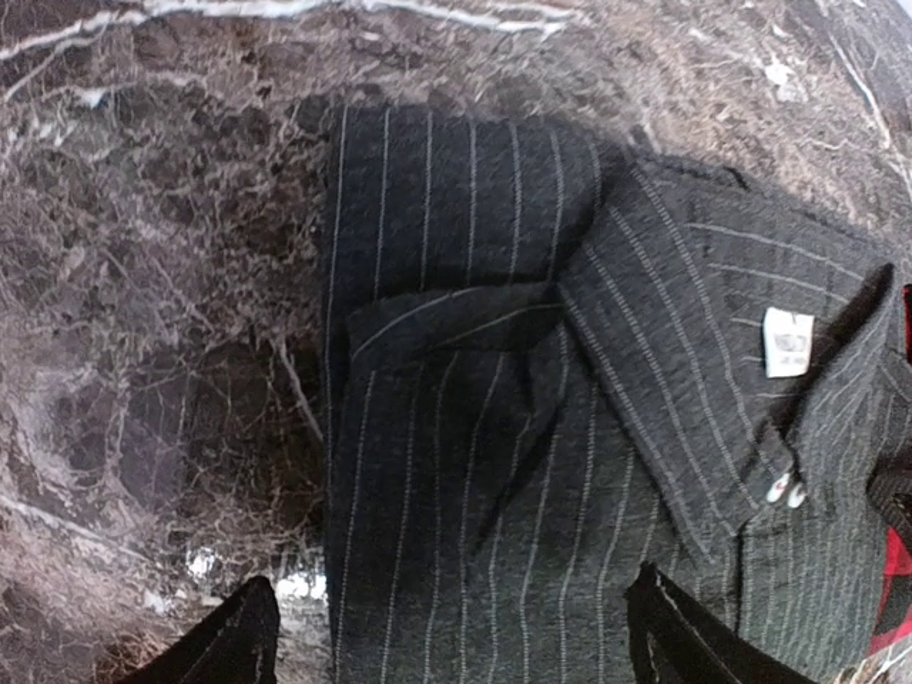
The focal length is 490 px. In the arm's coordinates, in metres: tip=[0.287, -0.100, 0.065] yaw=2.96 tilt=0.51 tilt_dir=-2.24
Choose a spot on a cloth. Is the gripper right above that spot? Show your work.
Cloth: at (556, 412)
Spot straight below the gripper: (435, 569)
Error right in the picture ≈ 0.032 m
Error up in the picture ≈ 0.037 m
Picture right, in the arm's axes = (cos(yaw), sin(yaw)) = (cos(2.96), sin(2.96)) = (-0.984, 0.181)
Picture up, in the arm's axes = (-sin(yaw), cos(yaw)) = (-0.181, -0.984)
Move = error right × picture right + error up × picture up = 0.032 × (-0.984, 0.181) + 0.037 × (-0.181, -0.984) = (-0.038, -0.031) m
Goal = tip + move = (0.287, -0.100) + (-0.038, -0.031) = (0.249, -0.131) m
Distance to move = √((-0.038)² + (-0.031)²) = 0.049 m
Lined up (within 0.02 m)? 0.049 ≥ 0.02, so no
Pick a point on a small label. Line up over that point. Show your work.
Small label: at (787, 331)
Spot straight below the gripper: (435, 569)
Error right in the picture ≈ 0.123 m
Error up in the picture ≈ 0.057 m
Picture right, in the arm's axes = (cos(yaw), sin(yaw)) = (cos(2.96), sin(2.96)) = (-0.984, 0.181)
Picture up, in the arm's axes = (-sin(yaw), cos(yaw)) = (-0.181, -0.984)
Move = error right × picture right + error up × picture up = 0.123 × (-0.984, 0.181) + 0.057 × (-0.181, -0.984) = (-0.131, -0.034) m
Goal = tip + move = (0.287, -0.100) + (-0.131, -0.034) = (0.156, -0.134) m
Distance to move = √((-0.131)² + (-0.034)²) = 0.135 m
Lined up before moving (within 0.02 m)? 0.135 ≥ 0.02, so no
